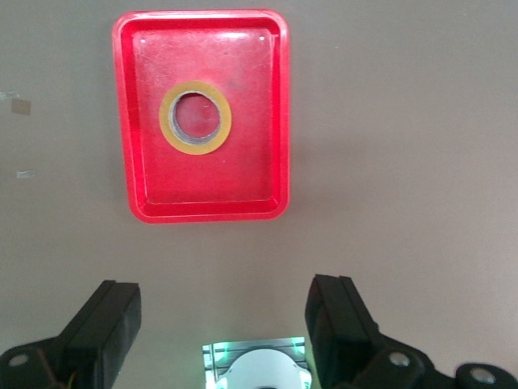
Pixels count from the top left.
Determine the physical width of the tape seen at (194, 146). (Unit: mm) I'd put it at 110 mm.
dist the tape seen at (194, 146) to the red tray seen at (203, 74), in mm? Roughly 118 mm.
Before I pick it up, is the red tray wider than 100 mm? Yes.
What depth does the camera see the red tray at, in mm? Somewhere near 617 mm.
